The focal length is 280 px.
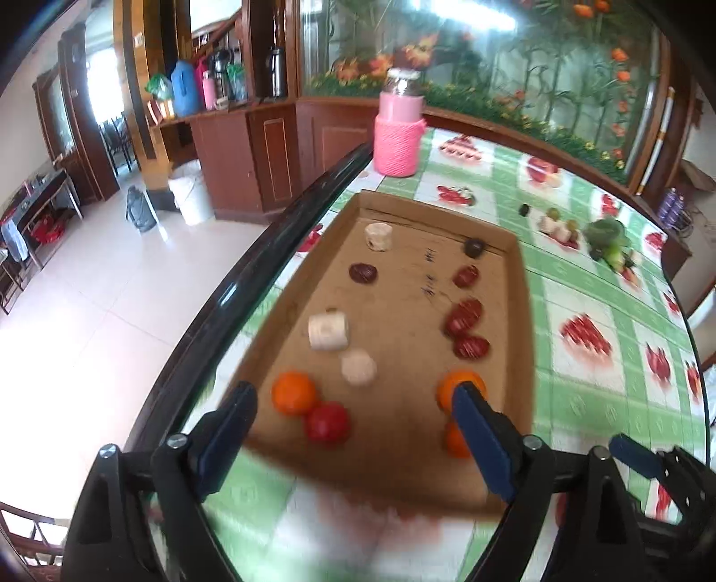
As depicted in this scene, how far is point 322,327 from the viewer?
0.206 meters

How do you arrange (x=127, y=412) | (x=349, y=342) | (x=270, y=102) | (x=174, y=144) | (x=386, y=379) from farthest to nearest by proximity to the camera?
(x=174, y=144)
(x=270, y=102)
(x=127, y=412)
(x=349, y=342)
(x=386, y=379)

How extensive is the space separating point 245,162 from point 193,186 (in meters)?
0.459

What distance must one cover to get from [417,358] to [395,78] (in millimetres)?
385

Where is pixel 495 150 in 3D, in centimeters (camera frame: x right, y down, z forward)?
(29.5, -32.9, 44.7)

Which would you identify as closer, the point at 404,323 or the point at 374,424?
the point at 374,424

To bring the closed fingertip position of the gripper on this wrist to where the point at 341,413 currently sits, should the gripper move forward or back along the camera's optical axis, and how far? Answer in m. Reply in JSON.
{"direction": "forward", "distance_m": 0.039}

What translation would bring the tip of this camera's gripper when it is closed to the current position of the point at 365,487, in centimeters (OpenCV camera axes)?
(0.8, 8.6, 2.6)

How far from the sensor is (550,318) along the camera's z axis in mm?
249

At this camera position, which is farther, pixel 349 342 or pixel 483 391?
pixel 349 342

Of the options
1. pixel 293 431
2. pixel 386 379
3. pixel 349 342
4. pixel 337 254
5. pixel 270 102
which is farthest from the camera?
pixel 270 102

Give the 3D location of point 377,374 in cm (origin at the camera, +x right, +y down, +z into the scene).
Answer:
(1.9, 5.1, 20.9)

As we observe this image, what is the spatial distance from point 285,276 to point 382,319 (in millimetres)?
108

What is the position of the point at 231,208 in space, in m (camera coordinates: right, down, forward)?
(-0.745, -0.610, 1.483)

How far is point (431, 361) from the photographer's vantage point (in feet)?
0.707

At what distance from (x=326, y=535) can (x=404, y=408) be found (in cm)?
11.0

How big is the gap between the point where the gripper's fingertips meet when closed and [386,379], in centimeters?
8.2

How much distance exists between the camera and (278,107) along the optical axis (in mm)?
1021

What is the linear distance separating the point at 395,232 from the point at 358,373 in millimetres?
192

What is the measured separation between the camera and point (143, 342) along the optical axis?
1024 millimetres

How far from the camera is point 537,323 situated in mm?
245

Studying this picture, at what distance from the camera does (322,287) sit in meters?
0.263

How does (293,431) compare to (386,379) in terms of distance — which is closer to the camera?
(293,431)

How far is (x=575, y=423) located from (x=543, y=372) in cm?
6.3

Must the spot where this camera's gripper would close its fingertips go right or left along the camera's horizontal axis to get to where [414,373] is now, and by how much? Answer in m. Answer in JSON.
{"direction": "right", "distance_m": 0.048}

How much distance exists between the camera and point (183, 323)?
43.29 inches

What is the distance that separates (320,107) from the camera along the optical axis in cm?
104.1
